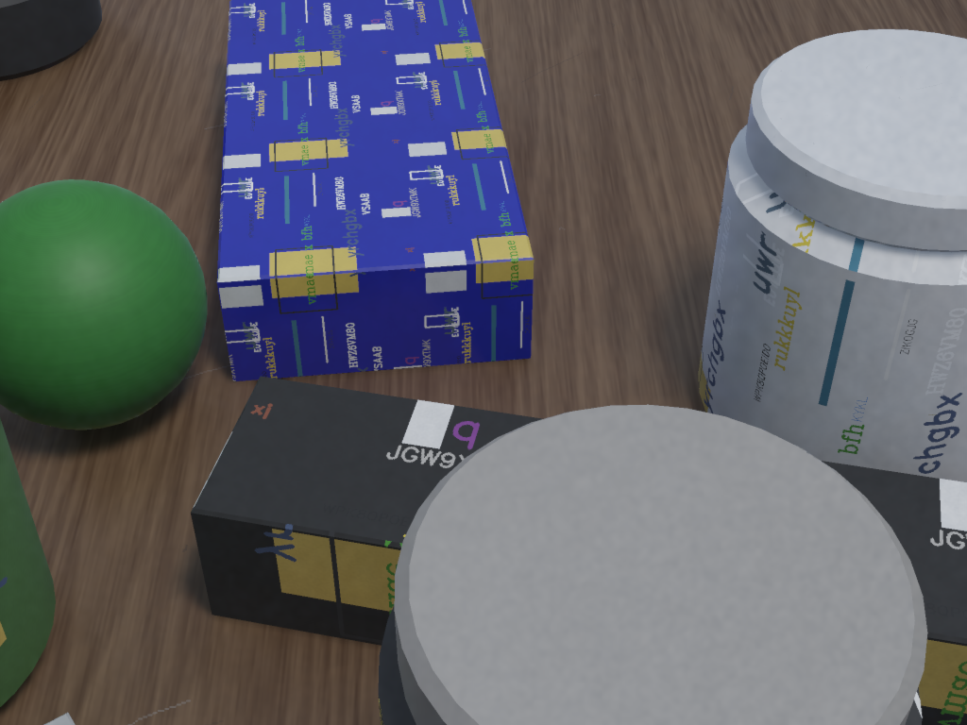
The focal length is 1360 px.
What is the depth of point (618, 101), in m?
0.509
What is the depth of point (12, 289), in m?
0.333
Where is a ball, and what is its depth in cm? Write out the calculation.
Position in the image: (93, 304)
Endpoints: (103, 183), (103, 427)
Span in pixels = 427 − 183 = 244 px
Actual span ≈ 6.3 cm
Distance from the camera = focal length × actual span / span in pixels = 1360 × 6.3 / 244 = 35.1 cm
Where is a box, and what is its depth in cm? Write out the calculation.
Position in the image: (366, 193)
Endpoints: (221, 190), (517, 190)
Span in pixels = 517 − 221 = 296 px
Actual span ≈ 8.6 cm
Distance from the camera = focal length × actual span / span in pixels = 1360 × 8.6 / 296 = 39.5 cm
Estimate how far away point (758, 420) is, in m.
0.349
